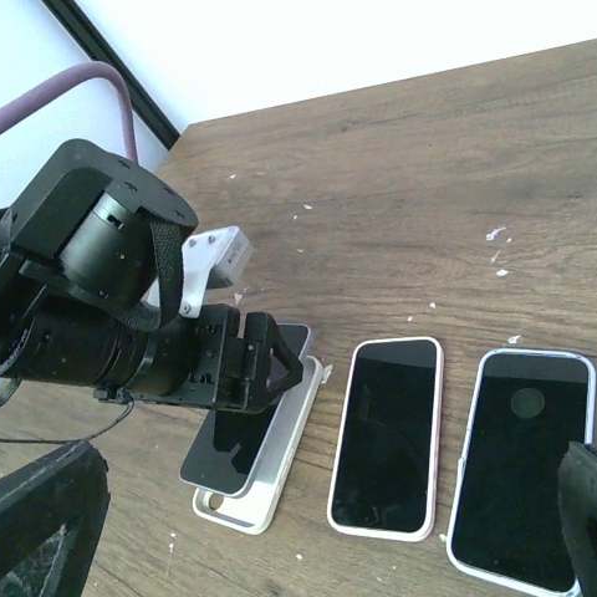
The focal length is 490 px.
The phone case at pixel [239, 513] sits 33cm from the gripper's fingertips.
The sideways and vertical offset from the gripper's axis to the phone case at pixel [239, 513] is 7cm left and 24cm down.
